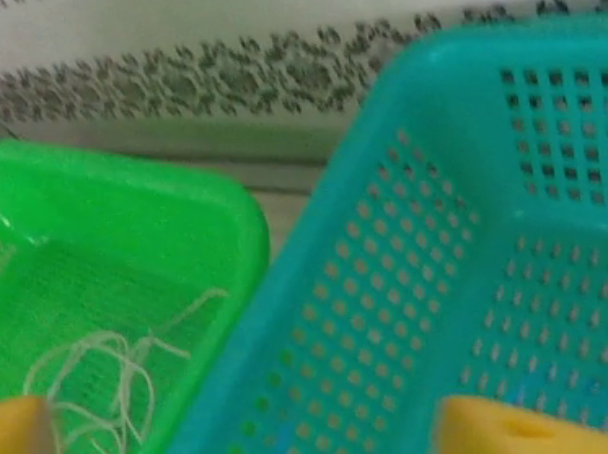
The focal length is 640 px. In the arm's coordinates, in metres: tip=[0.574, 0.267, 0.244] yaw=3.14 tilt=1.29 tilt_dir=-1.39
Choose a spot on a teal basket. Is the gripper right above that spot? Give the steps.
Teal basket: at (571, 279)
Where the gripper would land: below the image
Offset right in the image ≈ 0.052 m
Offset up in the image ≈ 0.142 m
Image right, in the arm's axes = (cos(yaw), sin(yaw)) = (cos(3.14), sin(3.14)) = (-1.000, 0.002)
Image up, in the arm's axes = (-sin(yaw), cos(yaw)) = (-0.002, -1.000)
Move = offset right × image right + offset up × image up = 0.052 × (-1.000, 0.002) + 0.142 × (-0.002, -1.000) = (-0.052, -0.142) m
New position = tip + move = (0.574, 0.267) + (-0.052, -0.142) = (0.522, 0.125) m
Distance to move = √((-0.052)² + (-0.142)²) = 0.151 m
Lined up (within 0.02 m)? 0.151 ≥ 0.02, so no
